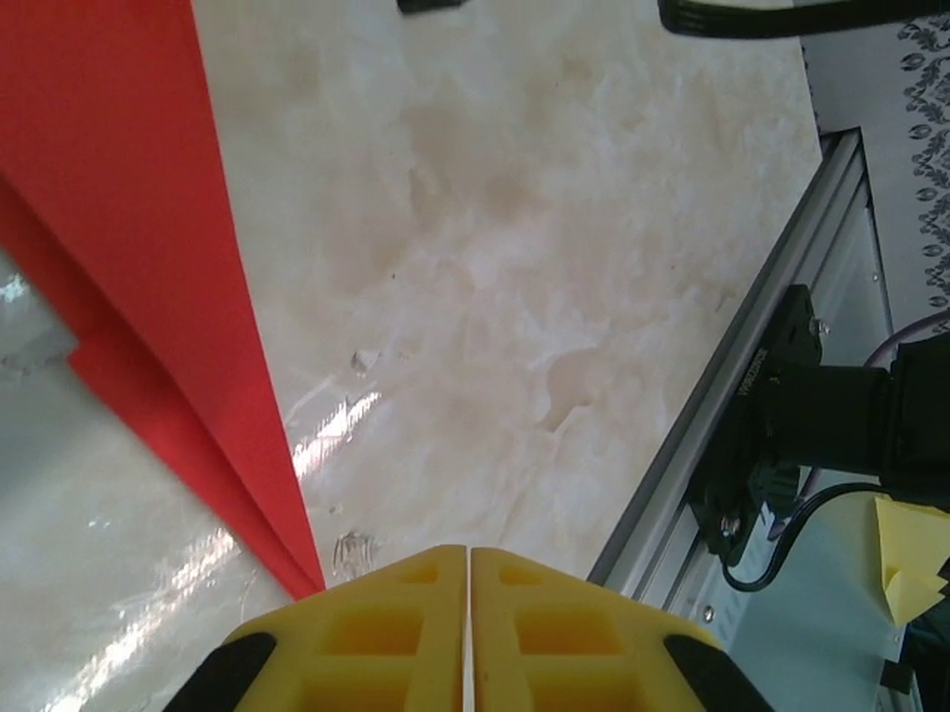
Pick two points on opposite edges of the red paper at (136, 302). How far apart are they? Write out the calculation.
Physical size ≈ 3.9 cm
Edges: (66, 319), (244, 278)
Size in the image = √((244 − 66)² + (319 − 278)²) = 183 px
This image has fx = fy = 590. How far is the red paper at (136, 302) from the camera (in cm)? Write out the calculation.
Depth = focal length × physical size ÷ size in the image = 590 × 3.9 ÷ 183 = 12.6 cm
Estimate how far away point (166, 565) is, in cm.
13.6
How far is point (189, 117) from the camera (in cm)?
13.6
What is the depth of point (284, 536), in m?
0.155
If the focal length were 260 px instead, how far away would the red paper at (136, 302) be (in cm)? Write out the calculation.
Depth = focal length × physical size ÷ size in the image = 260 × 3.9 ÷ 183 = 5.5 cm
